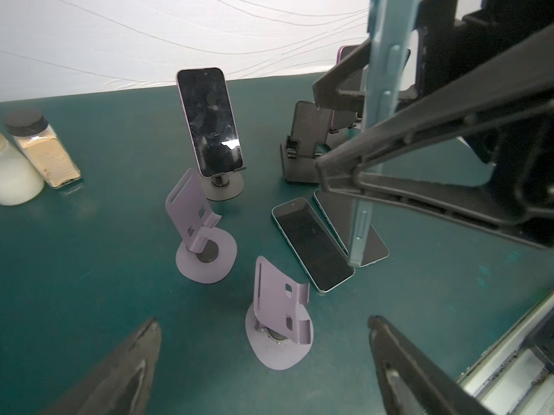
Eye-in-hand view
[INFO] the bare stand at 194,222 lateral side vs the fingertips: Left.
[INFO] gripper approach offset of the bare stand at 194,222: 18.1 cm.
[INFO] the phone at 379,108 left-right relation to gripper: Right.
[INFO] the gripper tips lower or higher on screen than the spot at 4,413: Higher.
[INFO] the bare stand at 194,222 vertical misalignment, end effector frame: 6.3 cm down.
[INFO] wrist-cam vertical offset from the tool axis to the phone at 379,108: 7.8 cm up.
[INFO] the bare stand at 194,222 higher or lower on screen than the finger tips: Higher.
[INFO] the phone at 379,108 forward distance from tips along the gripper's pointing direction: 2.0 cm.
